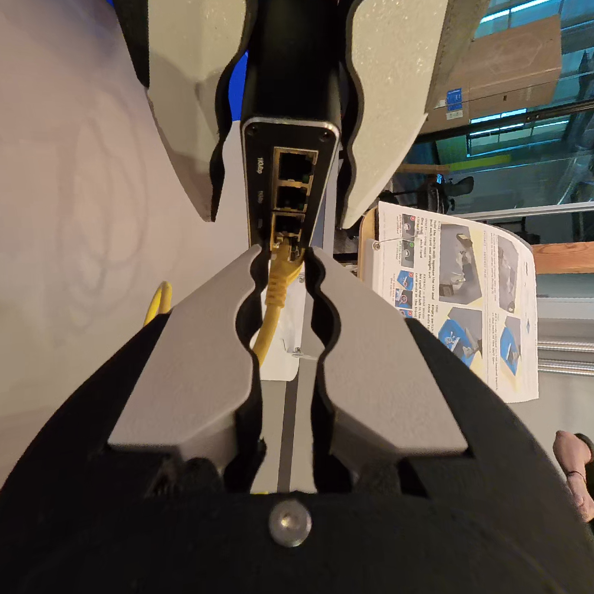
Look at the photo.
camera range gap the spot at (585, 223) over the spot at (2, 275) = 3.655 m.
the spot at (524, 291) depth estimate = 0.643 m.
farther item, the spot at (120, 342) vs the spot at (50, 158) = The spot at (120, 342).
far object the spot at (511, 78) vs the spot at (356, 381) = The spot at (511, 78).
